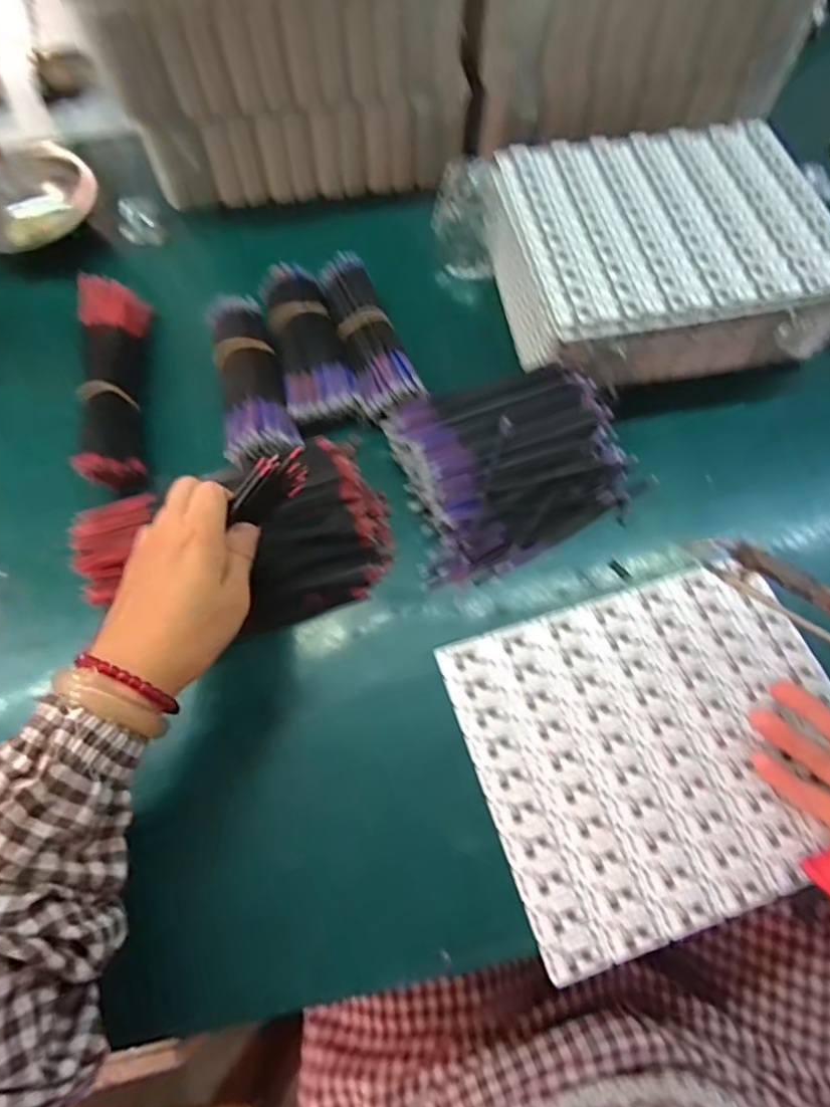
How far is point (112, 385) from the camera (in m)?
0.457
